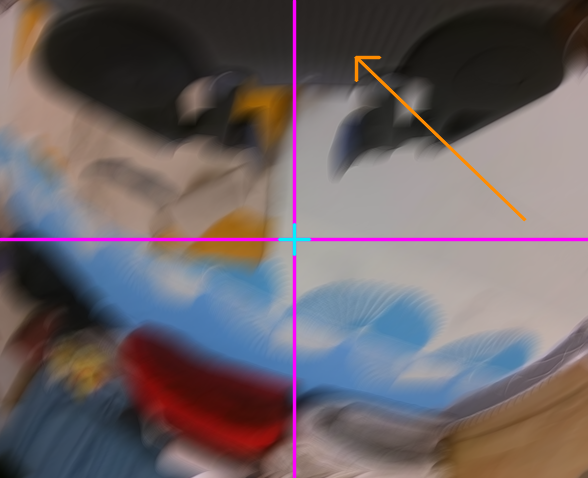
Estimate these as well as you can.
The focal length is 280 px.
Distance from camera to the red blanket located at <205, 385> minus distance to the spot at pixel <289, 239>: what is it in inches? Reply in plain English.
Estimated 11.7 inches.
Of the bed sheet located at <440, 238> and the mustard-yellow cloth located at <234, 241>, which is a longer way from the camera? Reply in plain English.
The mustard-yellow cloth is the more distant one.
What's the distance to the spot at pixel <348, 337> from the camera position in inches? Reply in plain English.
Around 19.7 inches.
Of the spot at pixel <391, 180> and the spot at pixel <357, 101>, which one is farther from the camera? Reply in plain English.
The spot at pixel <391, 180> is further away.
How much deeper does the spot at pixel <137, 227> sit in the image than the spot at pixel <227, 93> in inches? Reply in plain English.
12.2 inches, approximately.
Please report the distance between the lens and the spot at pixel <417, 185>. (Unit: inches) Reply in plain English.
Maybe 11.2 inches.
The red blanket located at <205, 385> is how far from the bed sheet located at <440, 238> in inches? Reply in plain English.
29.2 inches
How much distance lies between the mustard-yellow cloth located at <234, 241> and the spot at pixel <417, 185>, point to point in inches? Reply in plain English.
They're about 9.7 inches apart.
